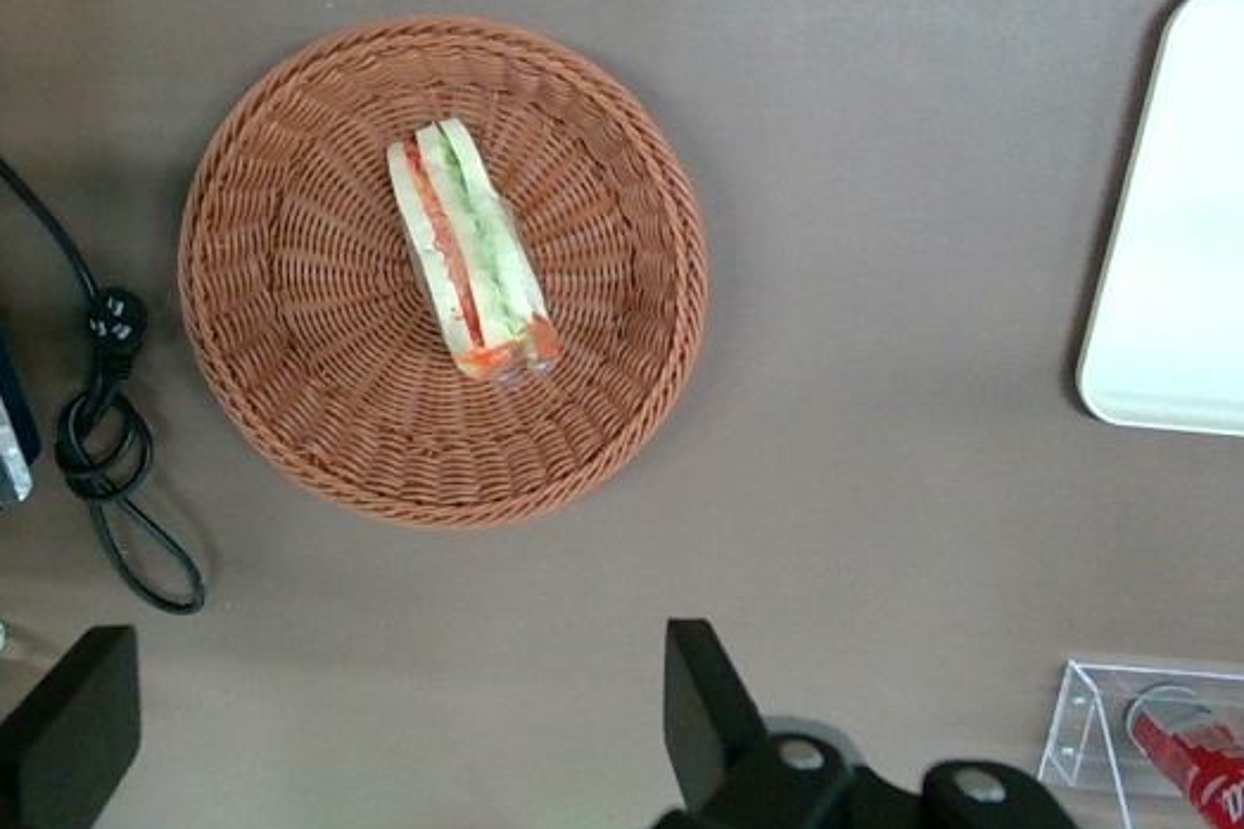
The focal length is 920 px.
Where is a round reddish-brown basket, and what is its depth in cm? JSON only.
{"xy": [314, 331], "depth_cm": 56.2}
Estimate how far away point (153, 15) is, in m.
0.532
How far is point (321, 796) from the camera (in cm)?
65.8
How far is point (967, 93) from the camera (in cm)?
53.1
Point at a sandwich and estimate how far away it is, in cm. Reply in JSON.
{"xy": [475, 274], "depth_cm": 45.3}
